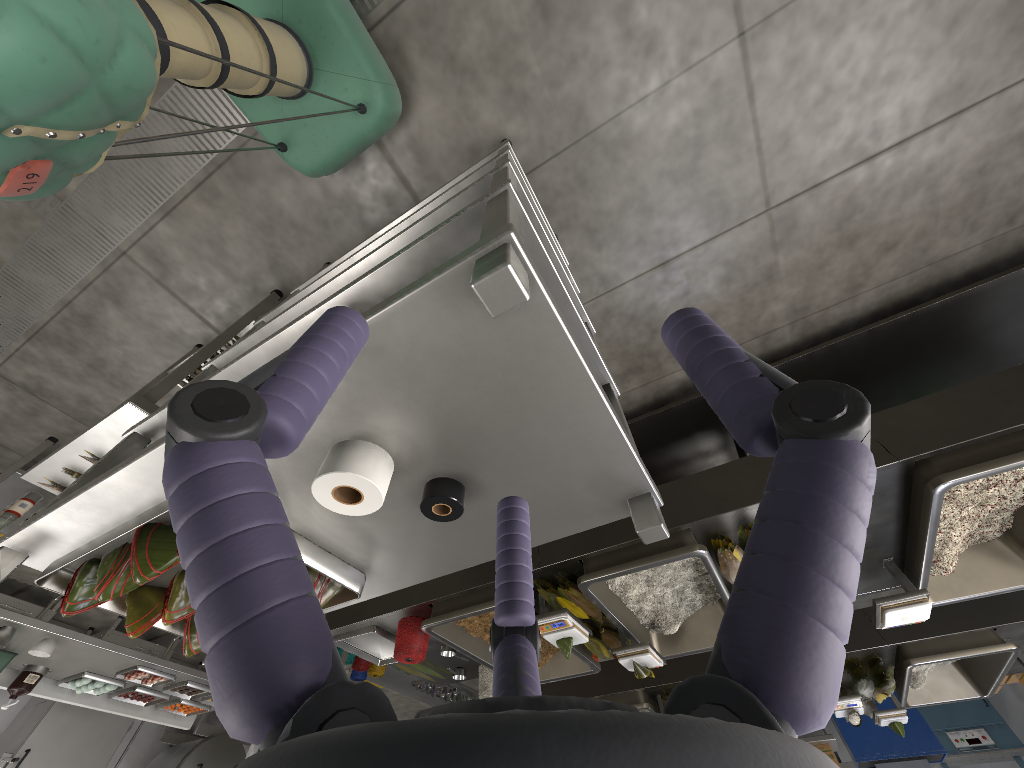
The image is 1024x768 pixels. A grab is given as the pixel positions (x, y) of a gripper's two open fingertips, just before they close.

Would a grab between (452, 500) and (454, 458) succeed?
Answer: No

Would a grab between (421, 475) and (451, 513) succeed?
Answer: Yes

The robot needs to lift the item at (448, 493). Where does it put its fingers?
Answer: [[415, 489], [473, 496]]

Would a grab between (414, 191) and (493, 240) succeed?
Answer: No

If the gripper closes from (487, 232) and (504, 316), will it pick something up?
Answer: Yes

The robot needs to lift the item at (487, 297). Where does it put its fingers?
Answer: [[470, 293], [532, 259]]

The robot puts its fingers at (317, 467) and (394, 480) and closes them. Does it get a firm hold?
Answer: Yes

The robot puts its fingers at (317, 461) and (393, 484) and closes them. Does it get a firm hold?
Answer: Yes

